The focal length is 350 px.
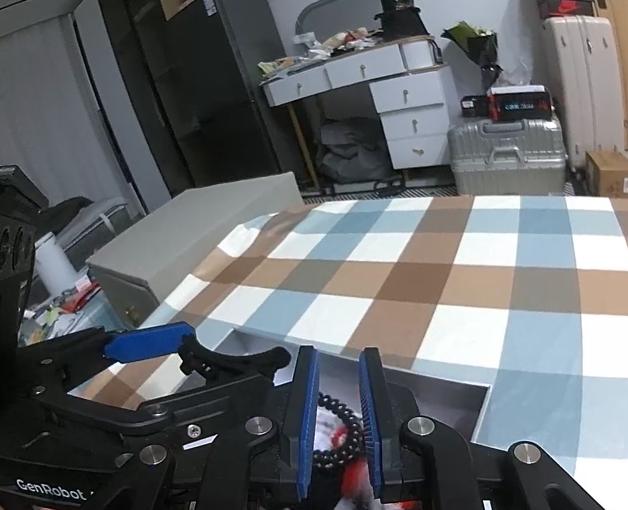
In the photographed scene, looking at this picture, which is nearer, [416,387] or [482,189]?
[416,387]

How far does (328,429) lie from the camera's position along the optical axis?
0.647 feet

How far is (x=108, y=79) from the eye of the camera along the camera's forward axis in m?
2.38

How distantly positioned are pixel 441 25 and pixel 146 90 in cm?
212.4

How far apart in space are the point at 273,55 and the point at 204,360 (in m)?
2.23

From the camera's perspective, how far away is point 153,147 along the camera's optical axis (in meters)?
2.60

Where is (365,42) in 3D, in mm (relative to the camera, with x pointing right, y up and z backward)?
(234, 1041, -1464)

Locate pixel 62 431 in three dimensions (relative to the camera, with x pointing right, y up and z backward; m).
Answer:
(-0.084, -0.056, -0.081)

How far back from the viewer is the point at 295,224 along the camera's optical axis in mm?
538

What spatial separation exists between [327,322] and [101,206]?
6.135ft

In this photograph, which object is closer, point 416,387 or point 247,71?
point 416,387

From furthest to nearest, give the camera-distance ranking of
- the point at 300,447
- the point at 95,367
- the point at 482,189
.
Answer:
1. the point at 482,189
2. the point at 95,367
3. the point at 300,447

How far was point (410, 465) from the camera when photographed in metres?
0.07

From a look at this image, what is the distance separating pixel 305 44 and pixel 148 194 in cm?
208.5

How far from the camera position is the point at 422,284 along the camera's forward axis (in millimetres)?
321

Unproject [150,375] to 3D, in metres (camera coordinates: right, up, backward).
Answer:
(-0.179, -0.128, -0.332)

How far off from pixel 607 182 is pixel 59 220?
112.82 inches

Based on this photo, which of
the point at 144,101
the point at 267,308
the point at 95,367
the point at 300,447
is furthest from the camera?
the point at 144,101

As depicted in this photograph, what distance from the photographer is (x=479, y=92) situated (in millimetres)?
1580

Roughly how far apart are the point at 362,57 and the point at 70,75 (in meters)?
2.83

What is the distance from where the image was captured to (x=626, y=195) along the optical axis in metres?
0.87

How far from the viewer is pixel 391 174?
1.78 meters

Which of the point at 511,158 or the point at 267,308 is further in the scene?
the point at 511,158
